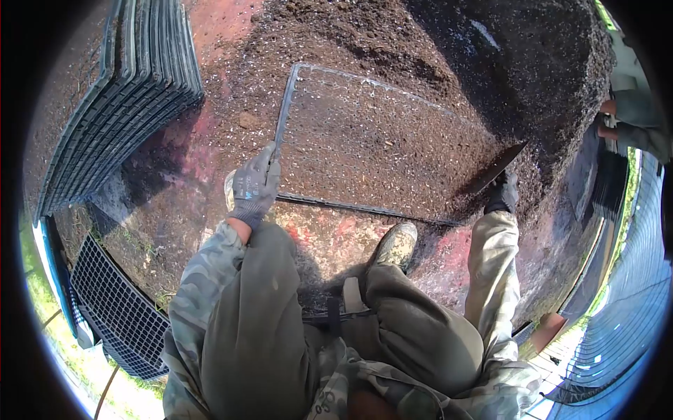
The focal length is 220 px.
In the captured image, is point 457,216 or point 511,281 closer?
point 511,281

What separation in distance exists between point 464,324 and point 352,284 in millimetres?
318

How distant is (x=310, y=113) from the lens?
1.227 ft

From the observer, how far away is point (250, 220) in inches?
14.00

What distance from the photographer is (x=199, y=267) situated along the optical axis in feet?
0.864

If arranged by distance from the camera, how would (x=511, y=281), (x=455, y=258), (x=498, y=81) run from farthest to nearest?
(x=455, y=258), (x=498, y=81), (x=511, y=281)

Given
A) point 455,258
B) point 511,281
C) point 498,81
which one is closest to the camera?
point 511,281

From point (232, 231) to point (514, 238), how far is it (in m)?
0.532

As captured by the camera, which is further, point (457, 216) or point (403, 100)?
point (457, 216)

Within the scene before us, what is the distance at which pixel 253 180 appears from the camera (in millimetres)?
347

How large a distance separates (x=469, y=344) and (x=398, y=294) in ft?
0.536

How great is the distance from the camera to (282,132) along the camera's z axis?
0.378m

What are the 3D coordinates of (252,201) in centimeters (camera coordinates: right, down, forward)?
(-16.9, -1.7, 35.2)

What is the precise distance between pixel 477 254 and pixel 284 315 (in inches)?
14.36

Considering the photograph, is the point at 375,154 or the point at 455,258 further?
the point at 455,258

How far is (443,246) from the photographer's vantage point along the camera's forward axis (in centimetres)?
60.9

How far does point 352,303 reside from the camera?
0.461 m

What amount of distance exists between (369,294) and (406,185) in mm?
257

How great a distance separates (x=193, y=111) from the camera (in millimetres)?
349

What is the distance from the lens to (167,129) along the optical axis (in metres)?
0.341

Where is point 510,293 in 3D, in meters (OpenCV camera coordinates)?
(0.250, 0.127, 0.247)

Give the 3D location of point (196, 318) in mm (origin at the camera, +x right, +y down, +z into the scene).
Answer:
(-194, 136, 197)

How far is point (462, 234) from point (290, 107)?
59.5cm
